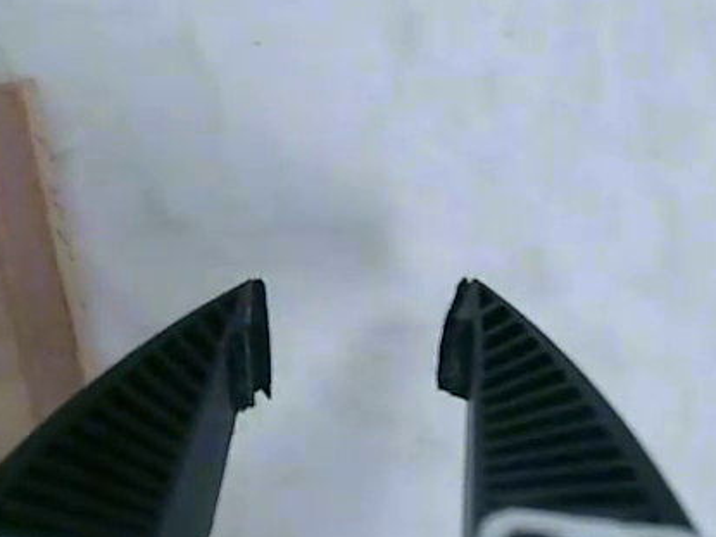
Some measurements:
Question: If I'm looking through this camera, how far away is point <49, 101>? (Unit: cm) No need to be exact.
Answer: 14 cm

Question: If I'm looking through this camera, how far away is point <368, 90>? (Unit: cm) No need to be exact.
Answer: 13 cm

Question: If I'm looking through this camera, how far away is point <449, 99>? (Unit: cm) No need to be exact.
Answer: 13 cm

